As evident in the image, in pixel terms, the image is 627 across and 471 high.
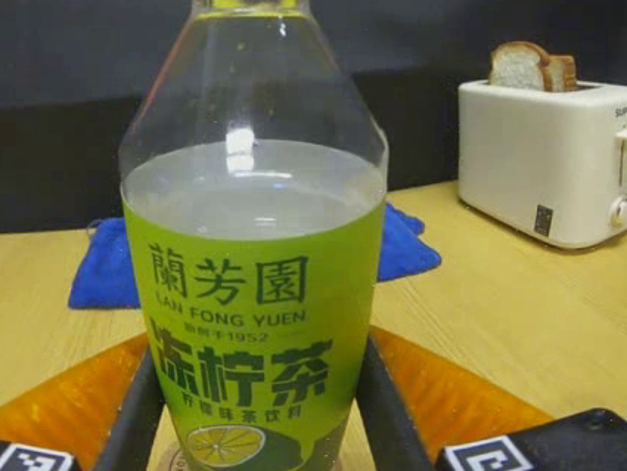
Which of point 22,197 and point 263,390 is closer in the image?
point 263,390

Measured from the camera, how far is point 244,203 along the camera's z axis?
0.264ft

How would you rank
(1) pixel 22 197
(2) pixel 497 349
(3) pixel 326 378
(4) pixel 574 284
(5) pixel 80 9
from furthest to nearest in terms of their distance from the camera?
(1) pixel 22 197, (5) pixel 80 9, (4) pixel 574 284, (2) pixel 497 349, (3) pixel 326 378

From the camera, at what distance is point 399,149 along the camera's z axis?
561 mm

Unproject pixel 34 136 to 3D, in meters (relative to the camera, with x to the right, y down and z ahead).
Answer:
(-0.330, -0.122, 0.478)

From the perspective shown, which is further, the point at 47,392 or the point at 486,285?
the point at 486,285

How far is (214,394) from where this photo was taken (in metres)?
0.10

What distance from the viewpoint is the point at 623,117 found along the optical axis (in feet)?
1.09

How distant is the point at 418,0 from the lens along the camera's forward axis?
0.48 meters

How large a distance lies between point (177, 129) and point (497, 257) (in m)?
0.38

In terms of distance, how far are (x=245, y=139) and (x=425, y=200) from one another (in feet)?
1.62

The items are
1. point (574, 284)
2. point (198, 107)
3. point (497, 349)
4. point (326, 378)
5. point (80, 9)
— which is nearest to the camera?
point (198, 107)

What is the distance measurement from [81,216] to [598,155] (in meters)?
0.56

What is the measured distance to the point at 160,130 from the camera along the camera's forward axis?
0.08 m

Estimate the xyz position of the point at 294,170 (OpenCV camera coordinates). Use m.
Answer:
(-0.003, -0.013, 0.083)

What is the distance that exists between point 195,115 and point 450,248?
1.266ft

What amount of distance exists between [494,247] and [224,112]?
1.303 feet

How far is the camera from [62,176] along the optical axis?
507 mm

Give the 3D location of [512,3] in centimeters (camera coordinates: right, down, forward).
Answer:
(26.6, -31.4, 49.4)

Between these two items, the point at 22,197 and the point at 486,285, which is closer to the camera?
the point at 486,285

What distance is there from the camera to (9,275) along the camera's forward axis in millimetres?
402

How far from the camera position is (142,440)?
0.10 m

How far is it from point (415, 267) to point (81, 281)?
292mm
